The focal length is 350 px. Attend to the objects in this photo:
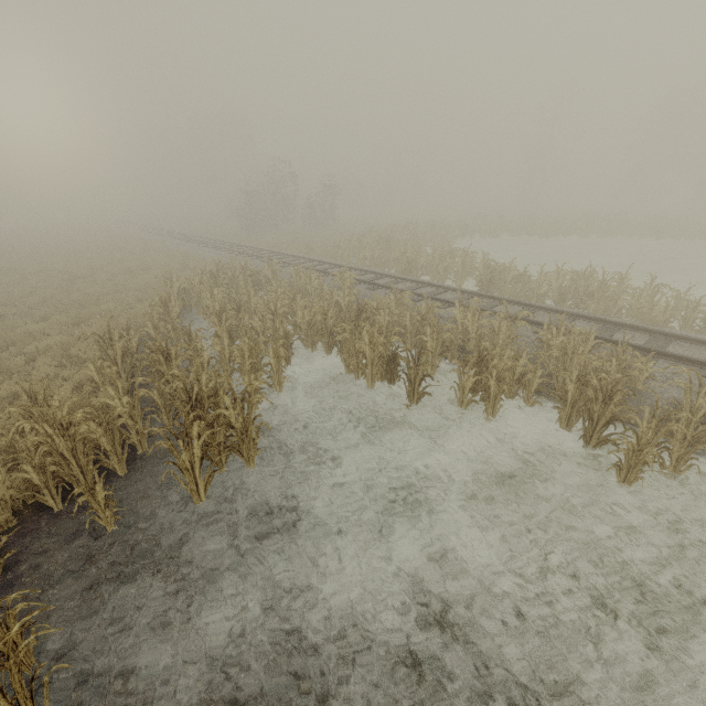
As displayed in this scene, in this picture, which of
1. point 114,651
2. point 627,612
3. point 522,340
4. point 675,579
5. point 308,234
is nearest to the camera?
point 114,651

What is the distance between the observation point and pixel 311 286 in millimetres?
14836

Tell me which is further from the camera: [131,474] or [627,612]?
[131,474]

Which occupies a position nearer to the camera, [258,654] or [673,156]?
[258,654]

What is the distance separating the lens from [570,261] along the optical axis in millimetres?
24781

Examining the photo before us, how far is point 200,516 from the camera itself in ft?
19.5

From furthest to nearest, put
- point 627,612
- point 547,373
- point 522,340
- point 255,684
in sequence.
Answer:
point 522,340
point 547,373
point 627,612
point 255,684

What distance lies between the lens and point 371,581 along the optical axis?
16.2 feet

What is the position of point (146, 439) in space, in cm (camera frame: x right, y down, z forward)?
(-428, 179, 731)

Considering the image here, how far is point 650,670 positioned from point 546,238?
110 feet

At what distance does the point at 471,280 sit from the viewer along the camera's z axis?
2002cm

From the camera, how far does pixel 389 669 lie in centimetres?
405

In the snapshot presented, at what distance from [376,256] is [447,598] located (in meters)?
19.0

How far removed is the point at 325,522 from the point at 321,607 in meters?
1.29

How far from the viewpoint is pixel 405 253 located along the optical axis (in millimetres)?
18500

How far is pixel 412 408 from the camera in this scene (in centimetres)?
866

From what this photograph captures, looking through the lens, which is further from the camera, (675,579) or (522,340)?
(522,340)

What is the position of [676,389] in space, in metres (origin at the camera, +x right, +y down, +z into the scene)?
(7.16, 0.82, 7.80)

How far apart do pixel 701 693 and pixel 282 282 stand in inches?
542

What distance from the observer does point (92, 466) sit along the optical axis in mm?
6375

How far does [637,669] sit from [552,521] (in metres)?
1.96
